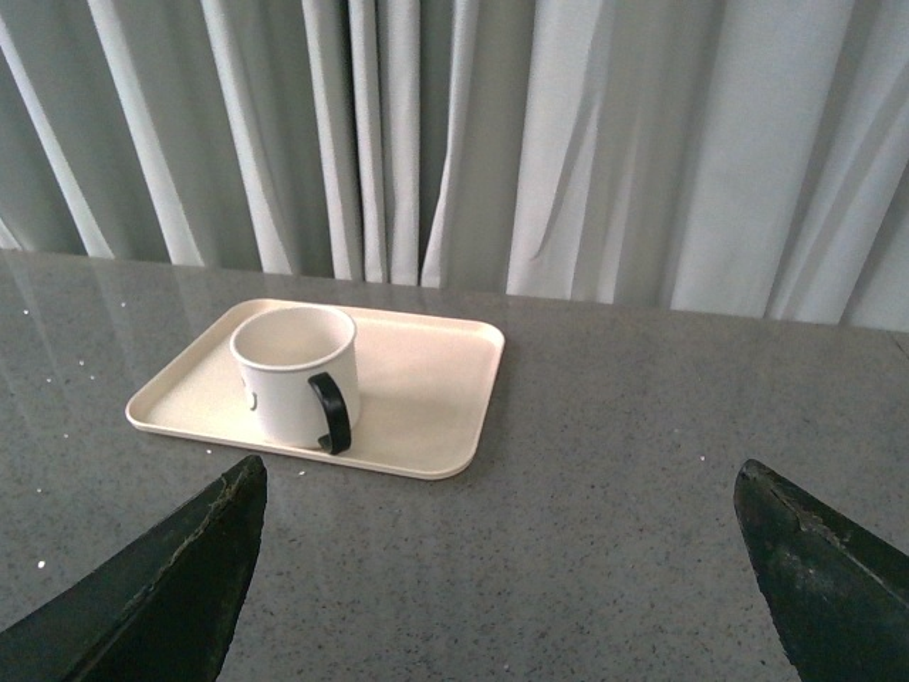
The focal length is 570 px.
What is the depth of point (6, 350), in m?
0.582
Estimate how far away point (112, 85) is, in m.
0.660
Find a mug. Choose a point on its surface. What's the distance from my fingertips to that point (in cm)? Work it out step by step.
Where the fingertips would meet: at (499, 474), depth ≈ 10.0 cm
Mug: at (294, 391), depth ≈ 41.3 cm
Ahead = object depth - fingertip depth = 41.3 - 10.0 = 31.3 cm
Right of the fingertips ≈ -12.5 cm
Down from the fingertips ≈ 0.9 cm
Straight-line distance = sqrt(ahead^2 + right^2 + down^2) = sqrt(31.3^2 + (-12.5)^2 + 0.9^2) = 33.7 cm
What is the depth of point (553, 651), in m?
0.314
